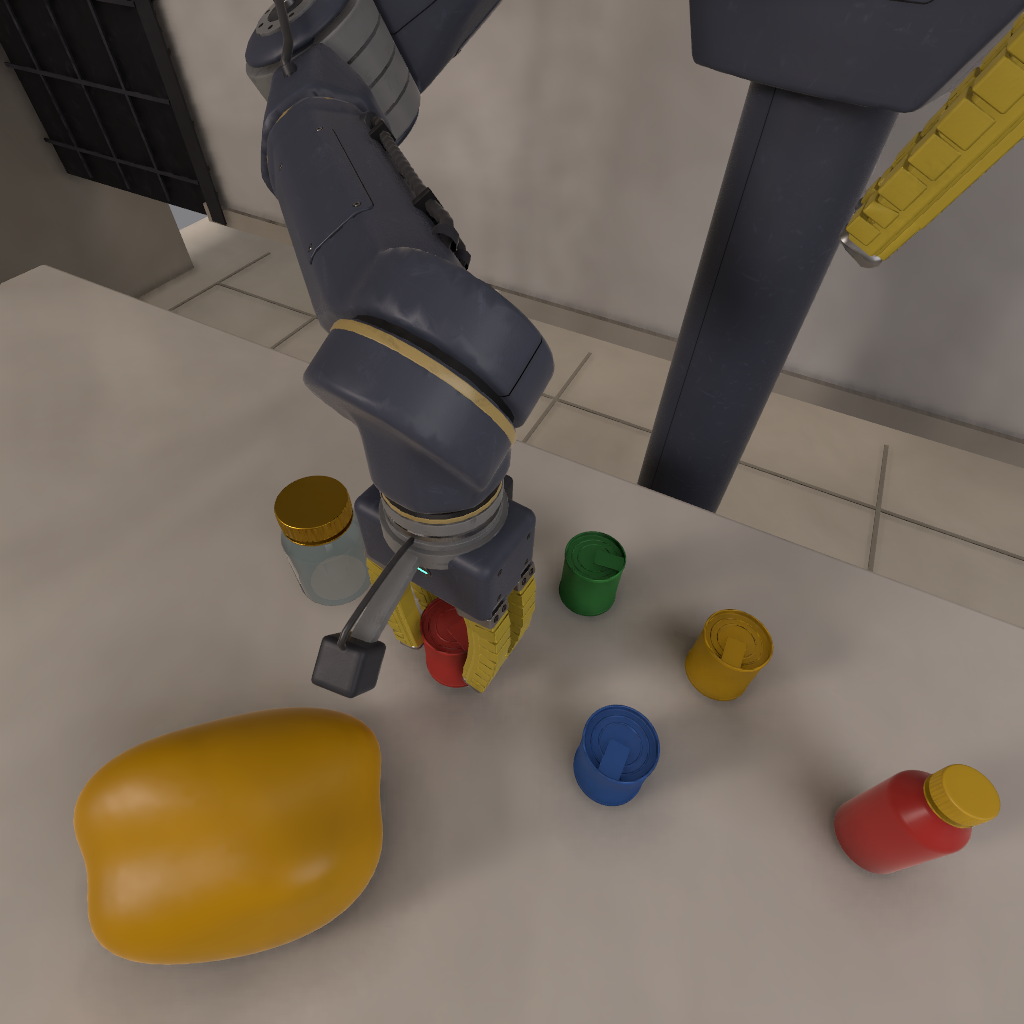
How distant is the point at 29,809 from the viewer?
1.258 ft

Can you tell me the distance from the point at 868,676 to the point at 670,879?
231mm

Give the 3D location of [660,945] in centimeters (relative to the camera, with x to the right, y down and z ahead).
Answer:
(8.9, 26.0, 34.6)

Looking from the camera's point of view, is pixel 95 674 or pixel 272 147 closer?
pixel 272 147

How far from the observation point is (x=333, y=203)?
0.894 feet

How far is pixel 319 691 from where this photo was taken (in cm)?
44.1

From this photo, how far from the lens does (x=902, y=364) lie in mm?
1105

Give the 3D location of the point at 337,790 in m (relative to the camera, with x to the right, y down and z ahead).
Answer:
(-0.101, 0.161, 0.333)

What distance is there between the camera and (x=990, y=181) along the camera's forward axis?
874 mm

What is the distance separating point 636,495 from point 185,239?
2.798 meters

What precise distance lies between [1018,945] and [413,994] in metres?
0.365

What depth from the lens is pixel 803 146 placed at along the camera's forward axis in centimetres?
56.8

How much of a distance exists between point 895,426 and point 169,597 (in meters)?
1.299

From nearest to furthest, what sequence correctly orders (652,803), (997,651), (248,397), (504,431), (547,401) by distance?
(504,431), (652,803), (997,651), (248,397), (547,401)

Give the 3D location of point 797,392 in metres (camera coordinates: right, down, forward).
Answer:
(0.607, -0.254, 1.225)

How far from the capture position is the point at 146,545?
0.525 metres

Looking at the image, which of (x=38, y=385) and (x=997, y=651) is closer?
(x=997, y=651)

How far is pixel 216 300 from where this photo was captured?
224.3 cm

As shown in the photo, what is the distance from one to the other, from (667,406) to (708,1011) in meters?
0.719

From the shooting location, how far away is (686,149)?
103.0 cm

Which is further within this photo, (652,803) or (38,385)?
(38,385)

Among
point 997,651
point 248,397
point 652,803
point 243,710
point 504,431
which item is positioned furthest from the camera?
point 248,397

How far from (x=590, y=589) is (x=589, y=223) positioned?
1000 mm
